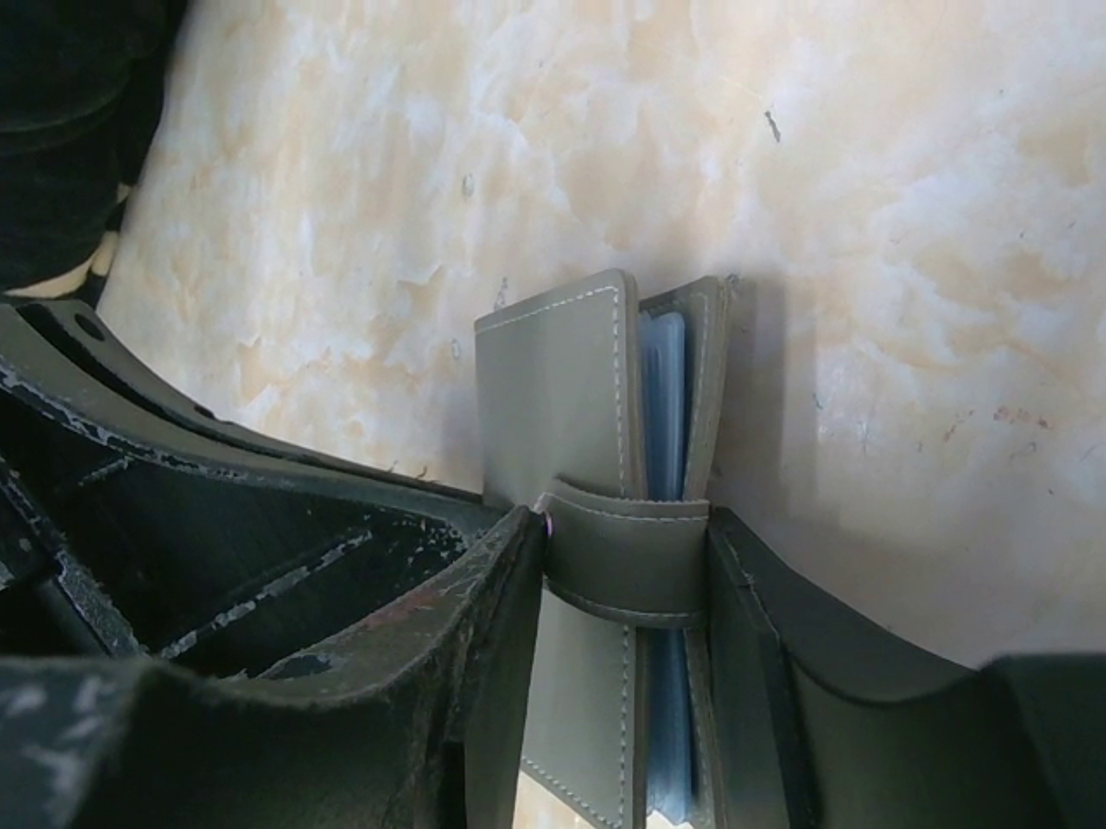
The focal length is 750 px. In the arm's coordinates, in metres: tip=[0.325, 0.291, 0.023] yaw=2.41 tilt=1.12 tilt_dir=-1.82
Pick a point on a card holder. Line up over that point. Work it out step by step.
Card holder: at (557, 344)
Going straight down, the gripper lands at: (627, 522)
Error right in the image ≈ -0.013 m
Error up in the image ≈ 0.035 m
Image right, in the arm's axes = (cos(yaw), sin(yaw)) = (cos(2.41), sin(2.41)) = (-0.744, 0.668)
Image up, in the arm's axes = (-sin(yaw), cos(yaw)) = (-0.668, -0.744)
Move = error right × image right + error up × image up = -0.013 × (-0.744, 0.668) + 0.035 × (-0.668, -0.744) = (-0.014, -0.035) m
Goal = tip + move = (0.325, 0.291) + (-0.014, -0.035) = (0.311, 0.256) m
Distance to move = √((-0.014)² + (-0.035)²) = 0.038 m
Lined up to begin with (within 0.02 m)? 0.038 ≥ 0.02, so no
